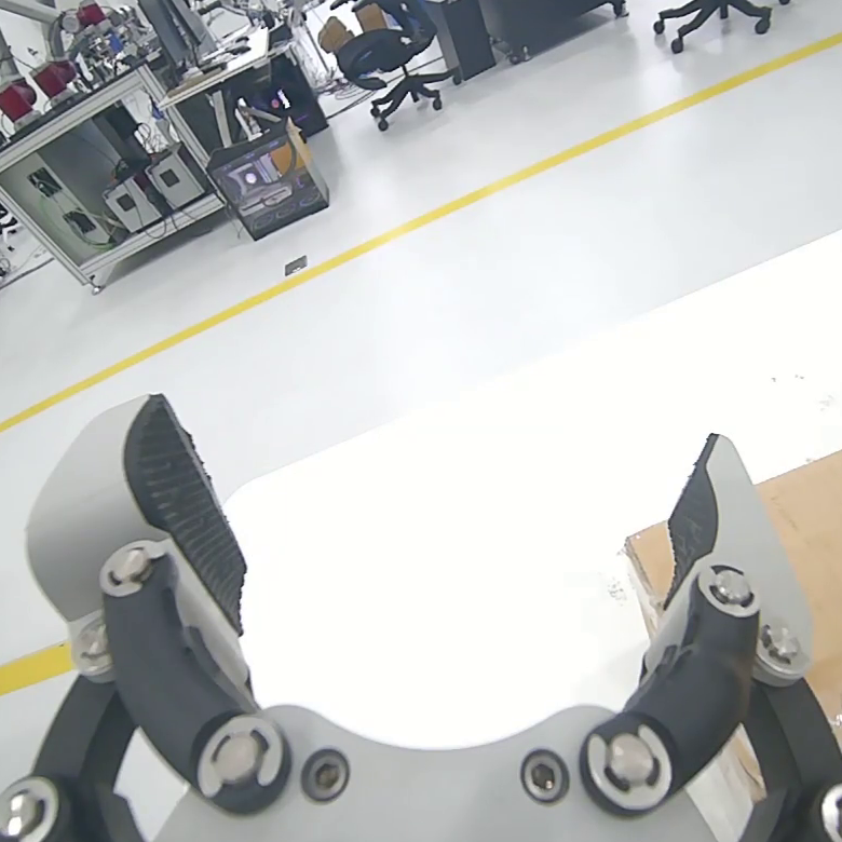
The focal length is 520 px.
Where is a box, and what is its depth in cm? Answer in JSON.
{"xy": [270, 180], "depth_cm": 260.8}
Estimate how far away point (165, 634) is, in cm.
7.0
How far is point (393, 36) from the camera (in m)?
2.974
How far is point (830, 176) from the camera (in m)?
1.549
